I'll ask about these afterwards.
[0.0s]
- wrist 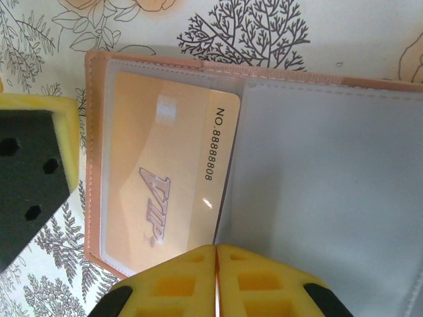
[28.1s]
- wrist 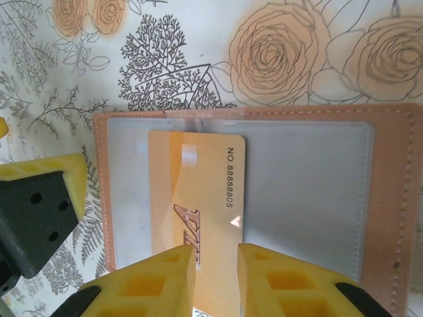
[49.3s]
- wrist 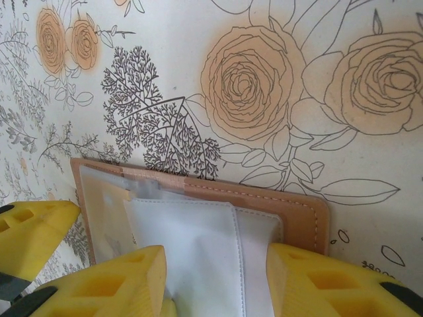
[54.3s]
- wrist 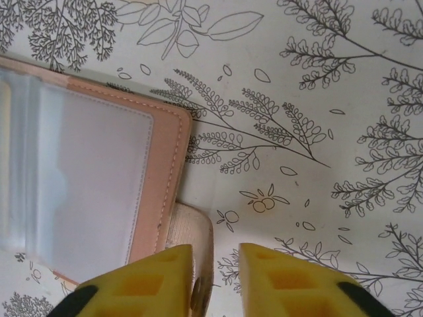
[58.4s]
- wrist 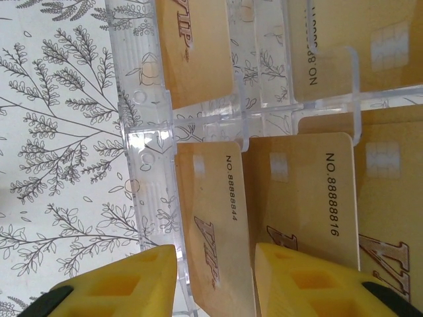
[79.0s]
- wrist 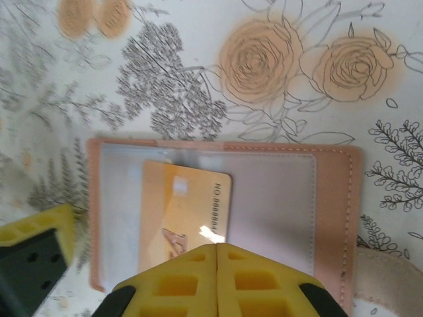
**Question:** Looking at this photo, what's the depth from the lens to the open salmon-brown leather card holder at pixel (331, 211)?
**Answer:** Approximately 10.7 cm.

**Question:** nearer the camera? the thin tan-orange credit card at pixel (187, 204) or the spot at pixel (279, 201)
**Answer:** The spot at pixel (279, 201).

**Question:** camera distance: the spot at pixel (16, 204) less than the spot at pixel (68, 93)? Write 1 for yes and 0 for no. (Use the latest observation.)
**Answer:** 0

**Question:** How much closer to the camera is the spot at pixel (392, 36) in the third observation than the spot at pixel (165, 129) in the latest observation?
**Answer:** 8.6 cm.

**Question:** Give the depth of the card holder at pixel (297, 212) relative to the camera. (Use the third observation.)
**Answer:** Approximately 8.7 cm.

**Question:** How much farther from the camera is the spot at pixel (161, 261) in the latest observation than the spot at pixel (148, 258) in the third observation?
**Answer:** 7.4 cm.

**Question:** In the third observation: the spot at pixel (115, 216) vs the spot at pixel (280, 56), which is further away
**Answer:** The spot at pixel (115, 216).

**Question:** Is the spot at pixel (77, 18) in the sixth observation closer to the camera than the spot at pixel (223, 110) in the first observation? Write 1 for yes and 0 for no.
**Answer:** 0

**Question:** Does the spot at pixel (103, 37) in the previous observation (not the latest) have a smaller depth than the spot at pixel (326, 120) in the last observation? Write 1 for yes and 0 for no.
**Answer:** 0

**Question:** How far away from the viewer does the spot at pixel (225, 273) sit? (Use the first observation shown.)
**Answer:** Approximately 6.9 cm.

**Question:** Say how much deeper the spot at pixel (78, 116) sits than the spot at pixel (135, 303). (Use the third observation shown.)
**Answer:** Approximately 10.4 cm.

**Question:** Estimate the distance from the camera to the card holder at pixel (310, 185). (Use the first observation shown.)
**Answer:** Approximately 7.9 cm.

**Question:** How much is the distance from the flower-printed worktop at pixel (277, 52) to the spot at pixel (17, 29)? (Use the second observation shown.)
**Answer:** Approximately 22.2 cm.

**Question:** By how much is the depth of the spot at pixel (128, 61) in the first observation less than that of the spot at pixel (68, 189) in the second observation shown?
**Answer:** 3.6 cm.

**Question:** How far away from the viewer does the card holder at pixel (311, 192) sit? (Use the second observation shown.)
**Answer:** Approximately 10.0 cm.

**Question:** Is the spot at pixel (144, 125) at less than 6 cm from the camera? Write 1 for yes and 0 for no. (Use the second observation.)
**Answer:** 0

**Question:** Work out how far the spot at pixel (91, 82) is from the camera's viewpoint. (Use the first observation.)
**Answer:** Approximately 11.4 cm.

